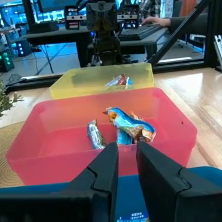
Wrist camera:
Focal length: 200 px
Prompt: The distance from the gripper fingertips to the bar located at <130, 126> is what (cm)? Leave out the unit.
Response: 20.3

